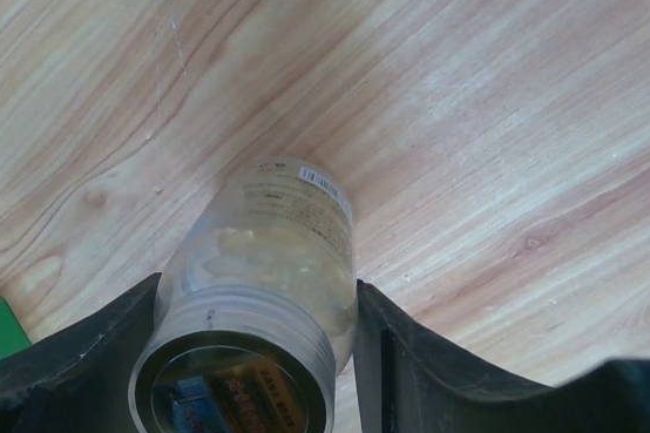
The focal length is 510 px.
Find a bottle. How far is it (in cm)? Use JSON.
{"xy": [243, 359], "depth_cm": 9.4}
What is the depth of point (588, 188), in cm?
16.9
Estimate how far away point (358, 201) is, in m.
0.179
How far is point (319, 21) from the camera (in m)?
0.156
